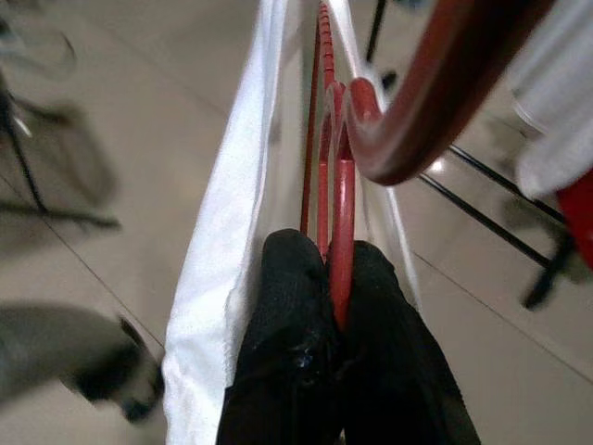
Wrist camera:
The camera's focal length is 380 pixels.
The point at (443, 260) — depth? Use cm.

89.5

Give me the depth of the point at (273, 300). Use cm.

6.6

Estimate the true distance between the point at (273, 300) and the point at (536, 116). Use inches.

31.7

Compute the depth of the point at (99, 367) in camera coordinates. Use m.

0.447

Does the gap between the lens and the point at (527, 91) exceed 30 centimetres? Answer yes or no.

Yes

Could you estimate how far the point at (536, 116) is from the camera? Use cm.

69.6

